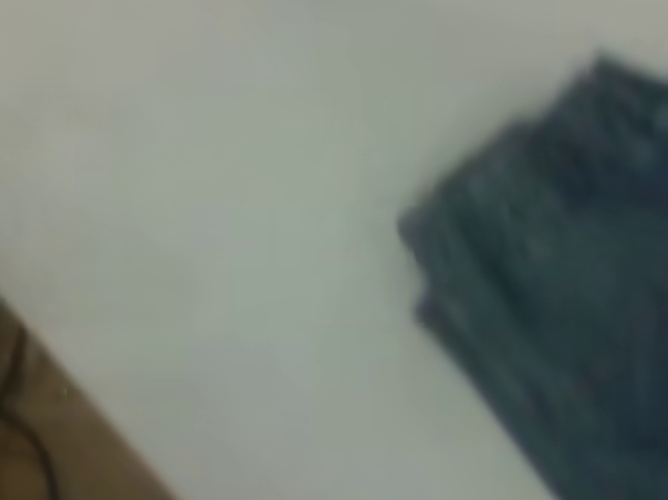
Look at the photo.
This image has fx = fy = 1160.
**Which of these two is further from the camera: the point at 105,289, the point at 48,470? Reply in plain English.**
I'd go with the point at 48,470.

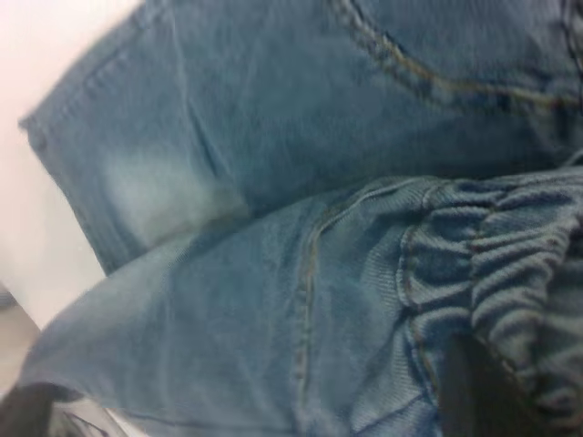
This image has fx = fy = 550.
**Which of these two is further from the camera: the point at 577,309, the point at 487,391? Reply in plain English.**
I'd go with the point at 577,309.

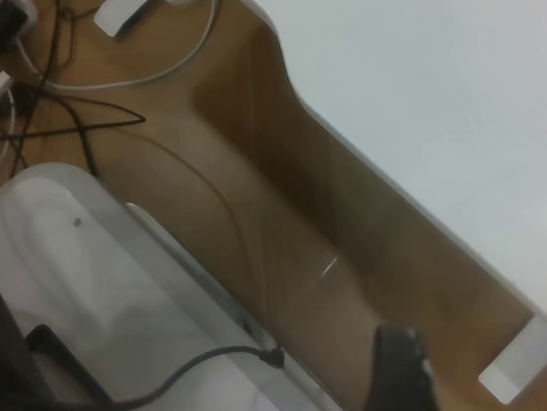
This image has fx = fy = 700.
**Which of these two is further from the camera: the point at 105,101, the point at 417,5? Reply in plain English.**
I'd go with the point at 105,101.

